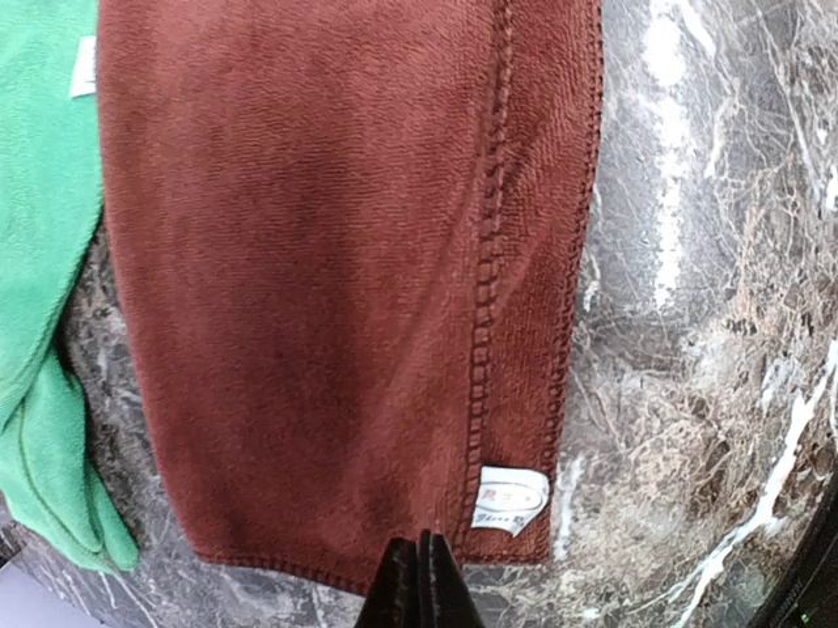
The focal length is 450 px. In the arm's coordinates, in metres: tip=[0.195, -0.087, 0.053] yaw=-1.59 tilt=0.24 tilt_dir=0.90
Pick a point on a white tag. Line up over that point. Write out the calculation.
White tag: at (513, 496)
Where the gripper would land: (439, 472)
Offset right in the picture ≈ 0.023 m
Offset up in the picture ≈ -0.011 m
Picture right, in the arm's axes = (cos(yaw), sin(yaw)) = (cos(-1.59), sin(-1.59)) = (-0.019, -1.000)
Picture up, in the arm's axes = (-sin(yaw), cos(yaw)) = (1.000, -0.019)
Move = offset right × picture right + offset up × picture up = 0.023 × (-0.019, -1.000) + (-0.011) × (1.000, -0.019) = (-0.011, -0.023) m
New position = tip + move = (0.195, -0.087) + (-0.011, -0.023) = (0.184, -0.110) m
Length of the move = √((-0.011)² + (-0.023)²) = 0.025 m
Lined up before moving (within 0.02 m)? 0.025 ≥ 0.02, so no
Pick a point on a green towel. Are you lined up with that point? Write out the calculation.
Green towel: at (50, 166)
Where the gripper would land: (439, 472)
Offset right in the picture ≈ -0.153 m
Offset up in the picture ≈ 0.102 m
Picture right, in the arm's axes = (cos(yaw), sin(yaw)) = (cos(-1.59), sin(-1.59)) = (-0.019, -1.000)
Picture up, in the arm's axes = (-sin(yaw), cos(yaw)) = (1.000, -0.019)
Move = offset right × picture right + offset up × picture up = -0.153 × (-0.019, -1.000) + 0.102 × (1.000, -0.019) = (0.105, 0.151) m
New position = tip + move = (0.195, -0.087) + (0.105, 0.151) = (0.300, 0.064) m
Length of the move = √(0.105² + 0.151²) = 0.184 m
Lined up (within 0.02 m)? 0.184 ≥ 0.02, so no
